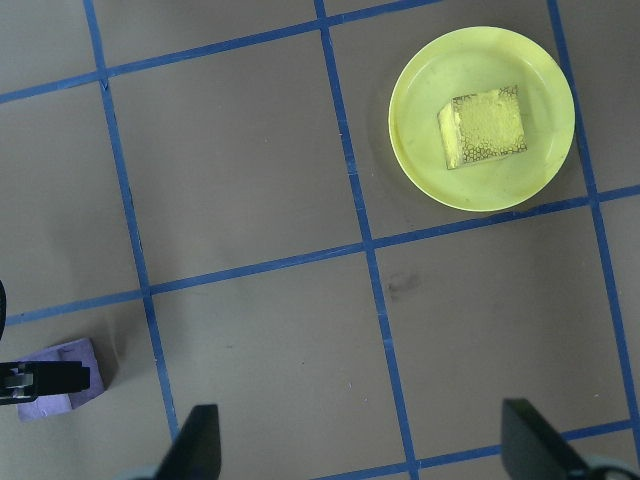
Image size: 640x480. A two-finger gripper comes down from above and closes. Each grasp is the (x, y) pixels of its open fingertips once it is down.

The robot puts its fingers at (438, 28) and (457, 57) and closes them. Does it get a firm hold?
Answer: Yes

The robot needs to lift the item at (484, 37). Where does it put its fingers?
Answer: [[535, 122], [584, 122]]

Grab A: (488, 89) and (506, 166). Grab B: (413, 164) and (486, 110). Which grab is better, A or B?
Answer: A

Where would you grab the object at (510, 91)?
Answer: [[472, 87], [509, 171]]

